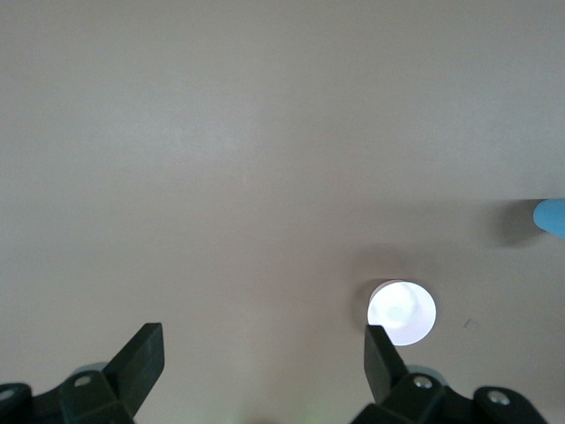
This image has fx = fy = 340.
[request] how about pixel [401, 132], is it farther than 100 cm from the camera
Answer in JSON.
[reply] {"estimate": false}
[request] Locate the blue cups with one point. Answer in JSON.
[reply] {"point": [552, 218]}
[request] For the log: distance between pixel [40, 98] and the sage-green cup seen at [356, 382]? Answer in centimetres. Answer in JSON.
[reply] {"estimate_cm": null}
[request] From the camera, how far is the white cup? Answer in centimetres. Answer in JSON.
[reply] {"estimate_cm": 64.1}
